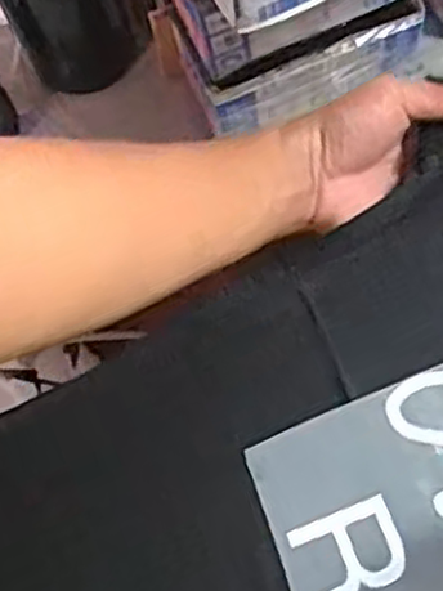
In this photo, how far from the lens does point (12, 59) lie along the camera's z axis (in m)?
0.700

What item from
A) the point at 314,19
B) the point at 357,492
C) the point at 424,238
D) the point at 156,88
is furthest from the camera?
the point at 156,88

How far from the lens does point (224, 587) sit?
0.472m

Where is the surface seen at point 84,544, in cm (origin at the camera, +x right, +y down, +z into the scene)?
(-6.9, 12.5, 47.8)

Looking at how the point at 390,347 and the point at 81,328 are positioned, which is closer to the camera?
the point at 81,328

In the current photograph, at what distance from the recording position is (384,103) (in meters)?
0.481

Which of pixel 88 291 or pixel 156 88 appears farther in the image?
pixel 156 88

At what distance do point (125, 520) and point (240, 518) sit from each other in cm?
5.9

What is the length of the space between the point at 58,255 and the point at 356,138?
18.7 centimetres

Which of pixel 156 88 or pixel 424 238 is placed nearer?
pixel 424 238

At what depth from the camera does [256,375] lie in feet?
1.566

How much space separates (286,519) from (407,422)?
0.074 meters

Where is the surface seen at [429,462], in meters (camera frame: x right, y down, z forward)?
(0.100, 0.079, 0.441)

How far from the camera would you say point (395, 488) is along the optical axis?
0.440m

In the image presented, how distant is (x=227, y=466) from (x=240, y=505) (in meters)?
0.020

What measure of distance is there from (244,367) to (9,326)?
0.467 feet

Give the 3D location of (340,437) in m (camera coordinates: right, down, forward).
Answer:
(0.058, 0.068, 0.449)

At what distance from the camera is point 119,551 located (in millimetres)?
478

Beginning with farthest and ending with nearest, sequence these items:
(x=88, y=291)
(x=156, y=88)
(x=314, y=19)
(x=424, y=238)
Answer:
1. (x=156, y=88)
2. (x=314, y=19)
3. (x=424, y=238)
4. (x=88, y=291)

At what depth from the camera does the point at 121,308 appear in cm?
42.0

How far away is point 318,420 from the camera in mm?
453

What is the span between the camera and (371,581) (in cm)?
42.9

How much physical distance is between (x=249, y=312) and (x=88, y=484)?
120 millimetres
